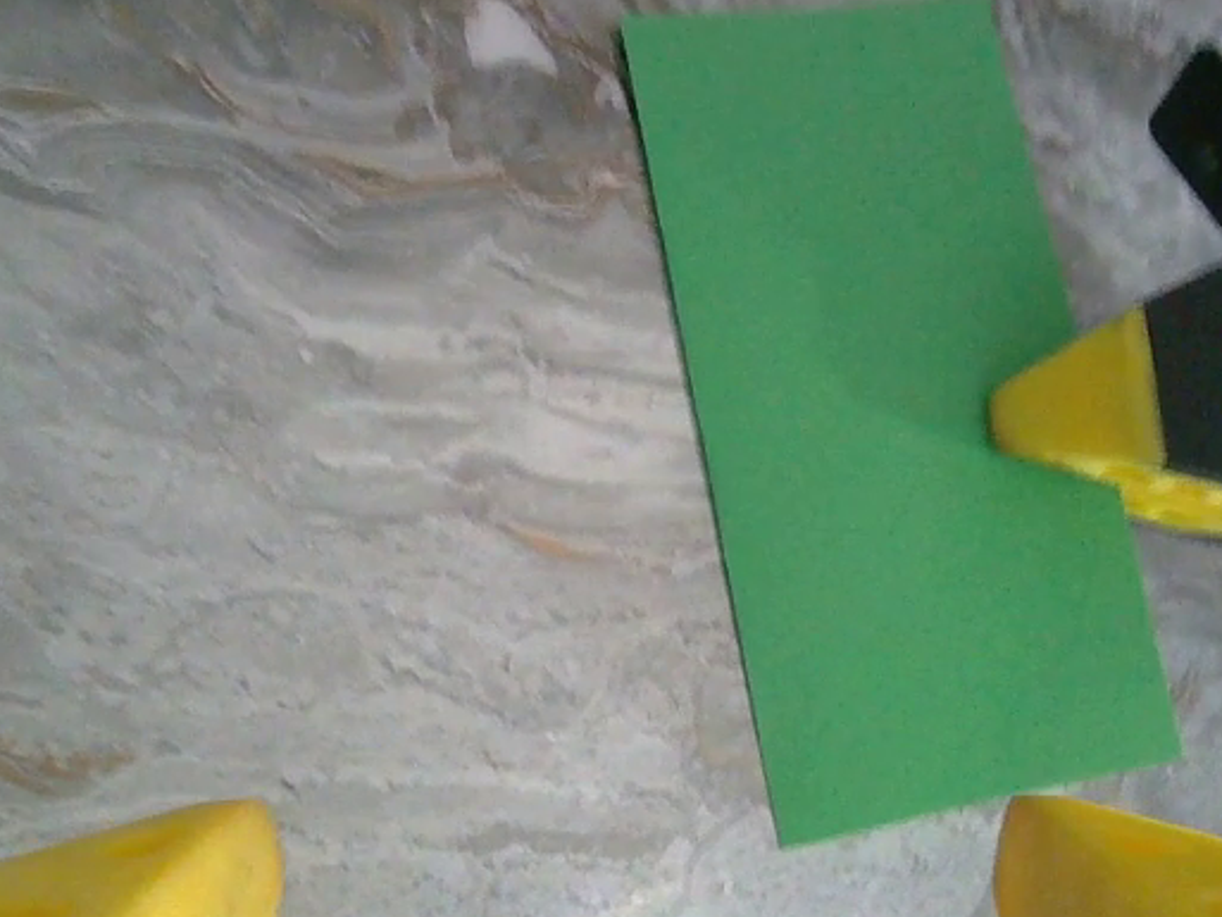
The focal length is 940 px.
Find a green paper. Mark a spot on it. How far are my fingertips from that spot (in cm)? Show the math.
Where the fingertips would meet: pixel (634, 853), depth ~ 9.3 cm
Green paper: pixel (946, 632), depth ~ 22.0 cm
Ahead = object depth - fingertip depth = 22.0 - 9.3 = 12.7 cm
Right of the fingertips ~ 7.5 cm
Down from the fingertips ~ -0.4 cm
Total distance = sqrt(ahead**2 + right**2 + down**2) = sqrt(12.7**2 + 7.5**2 + (-0.4)**2) = 14.8 cm
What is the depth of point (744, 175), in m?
0.23
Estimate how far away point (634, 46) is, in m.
0.22
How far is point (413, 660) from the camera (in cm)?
17.0
